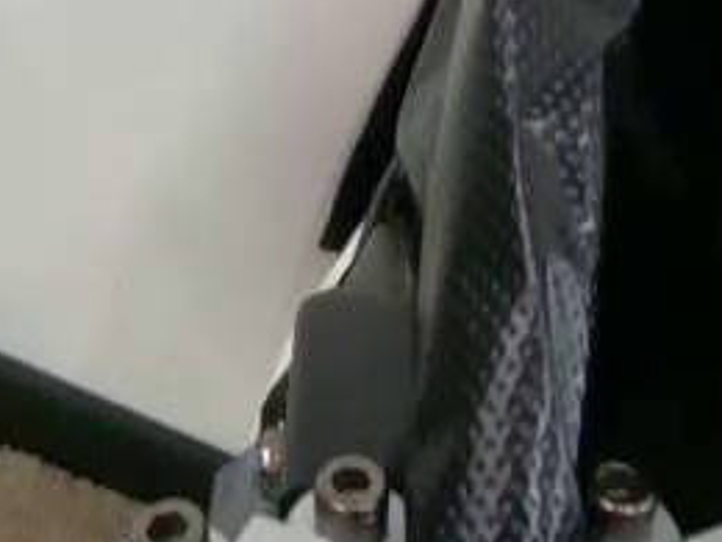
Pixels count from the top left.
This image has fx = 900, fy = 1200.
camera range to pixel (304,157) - 45.0 cm
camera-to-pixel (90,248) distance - 46.7 cm
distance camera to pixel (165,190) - 45.4 cm
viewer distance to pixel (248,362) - 51.8 cm
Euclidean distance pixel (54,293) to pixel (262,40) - 16.2 cm
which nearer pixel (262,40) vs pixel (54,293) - Pixel (262,40)
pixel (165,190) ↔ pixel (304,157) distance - 7.2 cm
